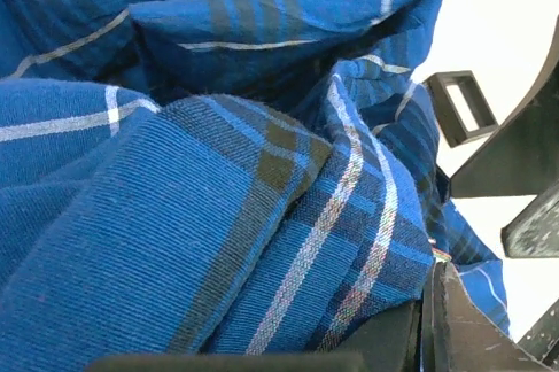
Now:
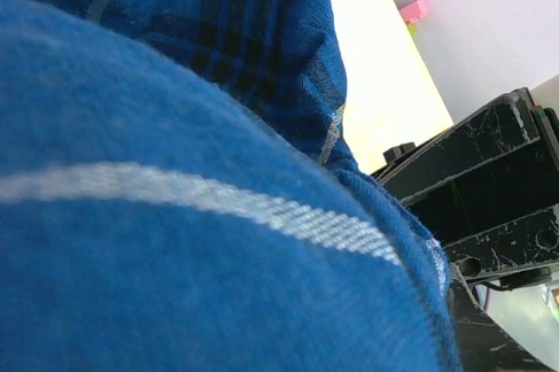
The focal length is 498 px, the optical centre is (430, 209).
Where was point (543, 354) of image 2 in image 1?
moved
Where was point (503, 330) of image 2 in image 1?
moved
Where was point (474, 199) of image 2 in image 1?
out of view
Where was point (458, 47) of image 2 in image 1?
out of view
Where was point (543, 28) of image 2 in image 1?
out of view
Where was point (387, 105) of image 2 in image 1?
out of view
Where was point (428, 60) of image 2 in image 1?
out of view
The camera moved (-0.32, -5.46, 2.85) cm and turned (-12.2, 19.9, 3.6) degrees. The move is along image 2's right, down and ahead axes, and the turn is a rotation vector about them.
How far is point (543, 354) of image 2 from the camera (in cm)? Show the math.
In image 1: it moved, so can't triangulate
Depth by eye ≈ 8.5 cm
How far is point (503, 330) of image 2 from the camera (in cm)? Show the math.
In image 1: it moved, so can't triangulate
Depth by eye ≈ 9.7 cm
